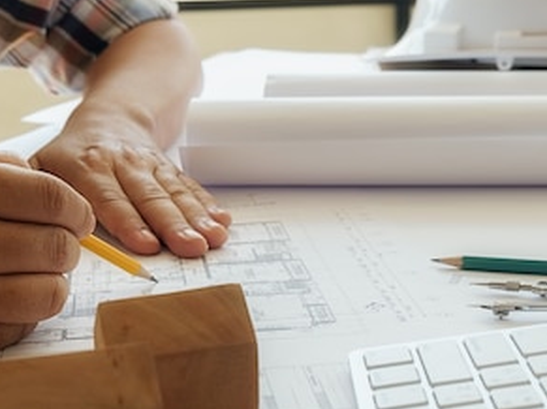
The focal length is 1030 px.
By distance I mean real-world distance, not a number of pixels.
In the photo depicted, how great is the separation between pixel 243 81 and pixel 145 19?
8.1 inches

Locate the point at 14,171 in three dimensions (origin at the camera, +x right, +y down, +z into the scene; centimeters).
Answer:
(-14, -2, 54)

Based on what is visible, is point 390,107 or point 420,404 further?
point 390,107

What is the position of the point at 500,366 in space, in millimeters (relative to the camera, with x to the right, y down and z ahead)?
(101, 72, 460)

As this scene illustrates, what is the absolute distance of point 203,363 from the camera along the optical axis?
44cm

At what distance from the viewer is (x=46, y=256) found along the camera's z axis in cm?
54

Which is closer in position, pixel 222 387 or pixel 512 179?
pixel 222 387

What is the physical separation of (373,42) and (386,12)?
6 cm

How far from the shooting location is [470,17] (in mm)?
1116

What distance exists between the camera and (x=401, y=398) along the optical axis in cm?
45

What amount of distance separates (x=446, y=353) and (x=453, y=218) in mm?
297

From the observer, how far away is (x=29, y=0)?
1.03 meters

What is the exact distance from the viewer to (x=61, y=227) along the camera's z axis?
548mm

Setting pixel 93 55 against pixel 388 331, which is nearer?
pixel 388 331

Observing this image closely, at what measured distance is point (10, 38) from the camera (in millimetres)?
1068

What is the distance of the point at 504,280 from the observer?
24.7 inches

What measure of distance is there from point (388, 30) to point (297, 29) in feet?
0.57

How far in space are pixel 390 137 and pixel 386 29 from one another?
3.63ft

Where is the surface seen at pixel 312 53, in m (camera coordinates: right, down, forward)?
(0.06, -0.25, 1.68)

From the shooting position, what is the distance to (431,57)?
1133 millimetres

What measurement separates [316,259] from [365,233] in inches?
2.7

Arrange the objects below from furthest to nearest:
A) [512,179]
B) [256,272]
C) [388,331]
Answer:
[512,179]
[256,272]
[388,331]

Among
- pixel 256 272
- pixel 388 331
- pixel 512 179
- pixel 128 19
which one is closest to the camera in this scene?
pixel 388 331
